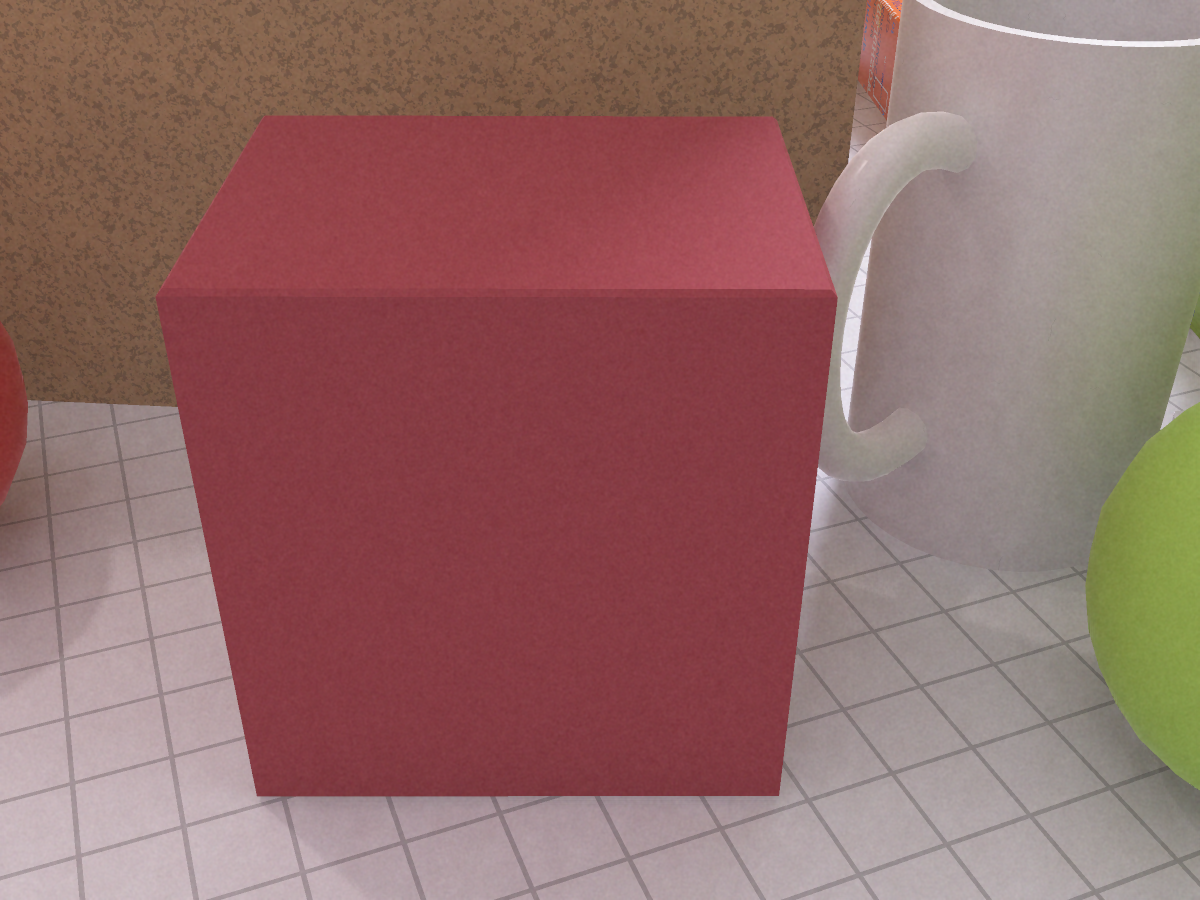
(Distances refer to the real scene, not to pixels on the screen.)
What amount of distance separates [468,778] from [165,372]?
152 millimetres

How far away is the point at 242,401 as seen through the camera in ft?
0.589

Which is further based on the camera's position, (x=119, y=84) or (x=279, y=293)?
(x=119, y=84)

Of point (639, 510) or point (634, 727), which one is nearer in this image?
point (639, 510)

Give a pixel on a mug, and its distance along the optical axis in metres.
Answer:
(1016, 271), 0.241 metres

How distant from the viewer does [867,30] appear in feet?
1.720

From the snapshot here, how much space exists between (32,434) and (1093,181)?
244 millimetres

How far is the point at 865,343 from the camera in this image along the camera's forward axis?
0.280 meters

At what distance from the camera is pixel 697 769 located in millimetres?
220

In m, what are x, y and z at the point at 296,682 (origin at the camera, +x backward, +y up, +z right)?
(-0.209, -0.037, -0.048)

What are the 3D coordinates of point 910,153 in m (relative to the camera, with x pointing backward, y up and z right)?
(-0.223, 0.050, 0.053)

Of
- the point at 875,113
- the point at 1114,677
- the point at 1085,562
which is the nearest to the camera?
the point at 1114,677

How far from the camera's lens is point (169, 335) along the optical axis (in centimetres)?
17.4

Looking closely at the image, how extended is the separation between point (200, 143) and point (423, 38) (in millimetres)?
57

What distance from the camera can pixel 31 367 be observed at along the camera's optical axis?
0.325 metres

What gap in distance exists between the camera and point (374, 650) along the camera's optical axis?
0.673 ft

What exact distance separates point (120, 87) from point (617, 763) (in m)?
0.180

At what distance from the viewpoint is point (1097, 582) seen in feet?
0.710
